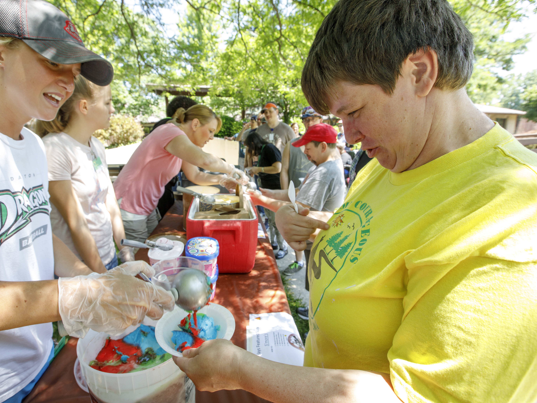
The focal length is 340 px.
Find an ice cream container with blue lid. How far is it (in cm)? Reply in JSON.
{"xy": [205, 256], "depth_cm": 85.0}
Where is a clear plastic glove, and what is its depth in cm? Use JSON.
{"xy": [110, 301], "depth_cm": 55.8}
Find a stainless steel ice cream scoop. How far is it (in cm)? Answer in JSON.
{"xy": [147, 245], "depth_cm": 99.6}
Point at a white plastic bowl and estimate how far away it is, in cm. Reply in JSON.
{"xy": [181, 313], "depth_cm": 64.6}
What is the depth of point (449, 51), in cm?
48.1
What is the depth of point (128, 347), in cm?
58.3
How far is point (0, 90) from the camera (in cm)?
63.2
